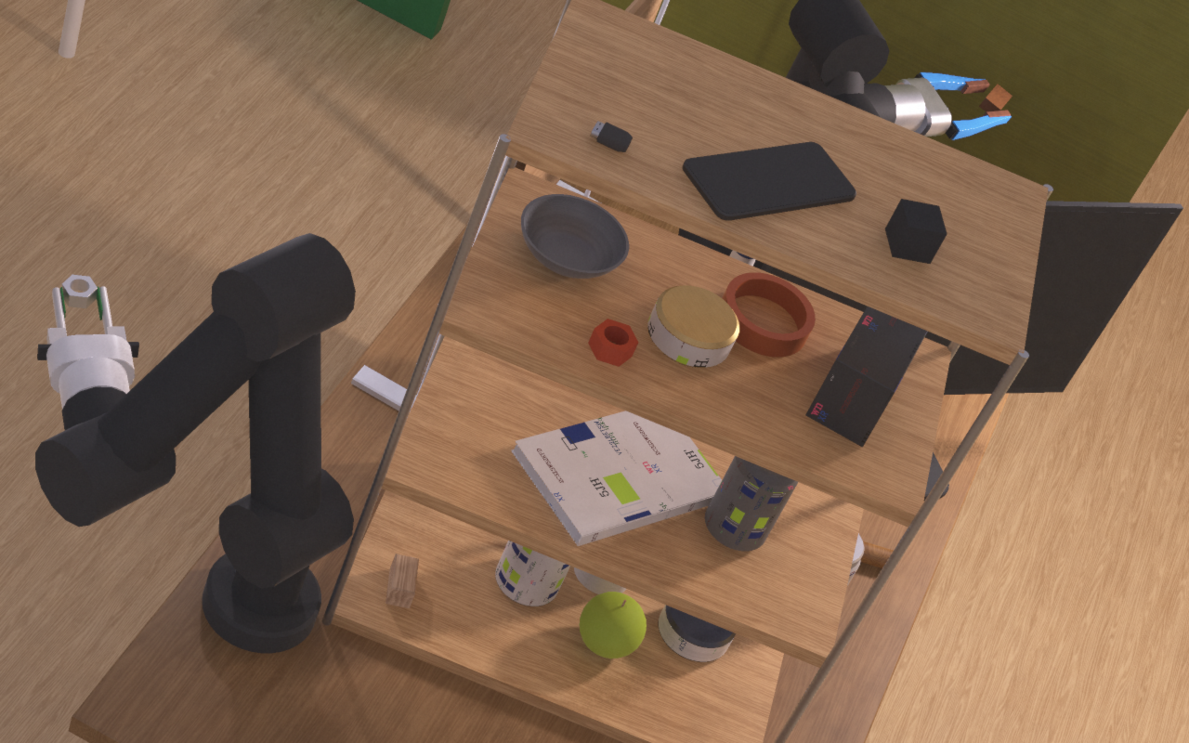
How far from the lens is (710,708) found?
8.123 ft

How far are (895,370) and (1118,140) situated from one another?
89.6cm

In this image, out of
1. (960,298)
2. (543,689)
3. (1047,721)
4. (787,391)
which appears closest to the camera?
(960,298)

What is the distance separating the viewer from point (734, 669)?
8.288ft

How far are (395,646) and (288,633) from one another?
127mm

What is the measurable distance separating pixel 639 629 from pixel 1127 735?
1374 mm

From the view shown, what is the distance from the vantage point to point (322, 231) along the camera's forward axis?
376.8cm

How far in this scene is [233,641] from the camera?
2349mm

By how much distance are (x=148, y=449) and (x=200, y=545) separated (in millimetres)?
1056

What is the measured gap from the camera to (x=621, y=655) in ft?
8.049

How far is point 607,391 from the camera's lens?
2.112m

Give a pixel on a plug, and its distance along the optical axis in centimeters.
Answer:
(611, 136), 198.0 centimeters

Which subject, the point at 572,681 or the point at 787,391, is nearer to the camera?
the point at 787,391

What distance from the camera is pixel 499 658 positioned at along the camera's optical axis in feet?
7.983

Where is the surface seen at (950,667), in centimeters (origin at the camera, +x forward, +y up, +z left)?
(351.9, -46.2, -55.7)

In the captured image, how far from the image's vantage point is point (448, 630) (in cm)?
243.8

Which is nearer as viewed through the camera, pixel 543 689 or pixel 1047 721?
pixel 543 689

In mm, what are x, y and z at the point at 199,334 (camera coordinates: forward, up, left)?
(2161, 35, 379)
